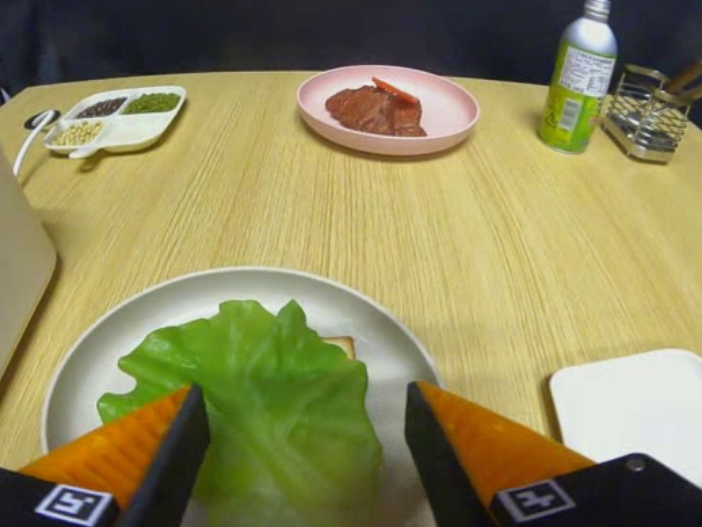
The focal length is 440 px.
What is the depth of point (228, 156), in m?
0.443
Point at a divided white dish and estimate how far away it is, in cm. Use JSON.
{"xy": [121, 121], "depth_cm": 47.4}
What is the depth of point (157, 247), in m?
0.328
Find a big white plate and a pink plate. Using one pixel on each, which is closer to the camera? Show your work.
Big white plate: pixel (79, 386), depth ≈ 19.9 cm
Pink plate: pixel (439, 121), depth ≈ 48.7 cm
Depths: 19.9 < 48.7
Closer to the camera: big white plate
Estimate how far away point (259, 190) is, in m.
0.393
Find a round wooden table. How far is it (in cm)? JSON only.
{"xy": [512, 251], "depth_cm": 31.9}
